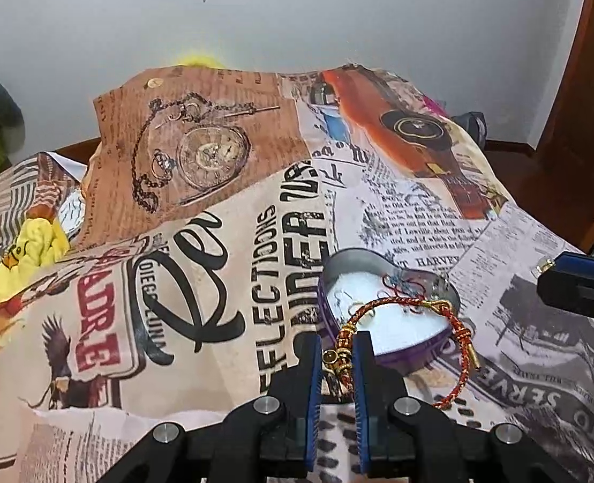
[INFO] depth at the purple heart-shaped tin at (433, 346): 18.8 centimeters
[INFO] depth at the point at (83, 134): 124.1 centimeters
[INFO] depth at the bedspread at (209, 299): 27.2 centimeters
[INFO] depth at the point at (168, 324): 24.5 centimeters
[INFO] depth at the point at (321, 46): 125.7 centimeters
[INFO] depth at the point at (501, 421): 15.3 centimeters
